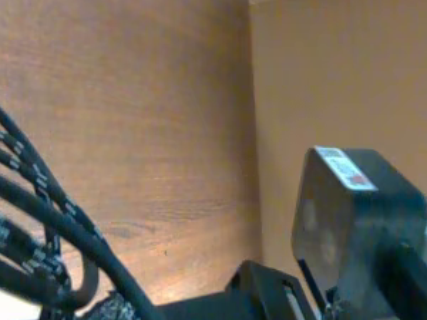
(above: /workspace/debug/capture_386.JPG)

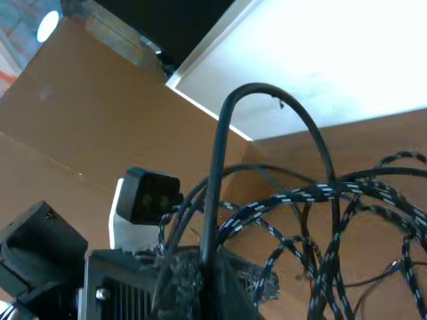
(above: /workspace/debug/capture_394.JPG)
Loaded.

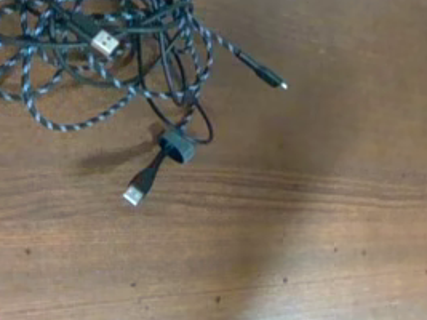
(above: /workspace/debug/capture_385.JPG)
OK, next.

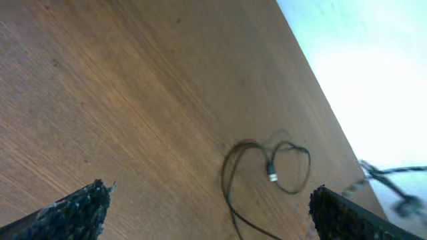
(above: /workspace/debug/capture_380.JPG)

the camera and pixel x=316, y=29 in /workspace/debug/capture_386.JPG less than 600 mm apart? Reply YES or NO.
NO.

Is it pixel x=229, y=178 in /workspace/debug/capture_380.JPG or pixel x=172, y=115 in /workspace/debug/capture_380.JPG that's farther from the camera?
I think pixel x=229, y=178 in /workspace/debug/capture_380.JPG.

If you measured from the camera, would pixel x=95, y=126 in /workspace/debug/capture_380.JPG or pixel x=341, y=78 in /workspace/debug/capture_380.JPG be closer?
That's pixel x=95, y=126 in /workspace/debug/capture_380.JPG.

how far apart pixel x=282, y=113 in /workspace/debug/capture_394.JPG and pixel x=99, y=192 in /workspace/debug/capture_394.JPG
The distance is about 609 mm.

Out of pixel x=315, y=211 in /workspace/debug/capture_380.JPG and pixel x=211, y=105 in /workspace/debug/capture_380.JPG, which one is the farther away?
I'd go with pixel x=211, y=105 in /workspace/debug/capture_380.JPG.

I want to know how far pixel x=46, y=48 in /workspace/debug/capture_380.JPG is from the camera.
The depth is 218 mm.

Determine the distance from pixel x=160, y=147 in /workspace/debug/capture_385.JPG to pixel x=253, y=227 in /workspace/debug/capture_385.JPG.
The distance is about 115 mm.

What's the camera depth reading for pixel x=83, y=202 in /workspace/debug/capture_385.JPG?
Somewhere near 392 mm.

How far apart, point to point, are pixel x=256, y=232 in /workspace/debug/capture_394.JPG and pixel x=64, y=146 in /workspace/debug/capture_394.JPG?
My estimate is 620 mm.

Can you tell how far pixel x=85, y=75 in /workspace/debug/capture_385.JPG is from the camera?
About 407 mm from the camera.

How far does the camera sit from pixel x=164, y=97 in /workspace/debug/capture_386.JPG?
It's roughly 629 mm from the lens.

